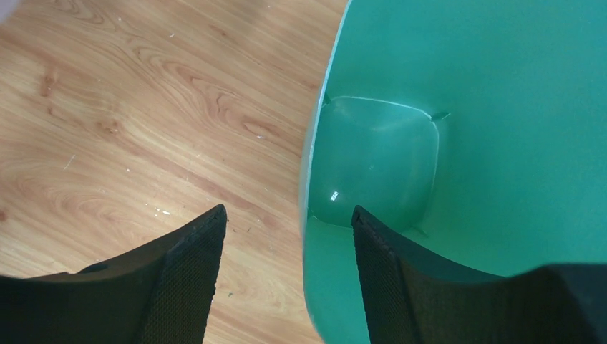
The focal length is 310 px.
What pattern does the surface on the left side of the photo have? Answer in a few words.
Wood grain with knots
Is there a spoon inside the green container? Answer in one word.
No
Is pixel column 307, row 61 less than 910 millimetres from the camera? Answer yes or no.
Yes
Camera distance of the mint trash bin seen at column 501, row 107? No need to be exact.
282 millimetres
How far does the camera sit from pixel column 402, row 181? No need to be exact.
402 millimetres
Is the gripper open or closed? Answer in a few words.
It is open.
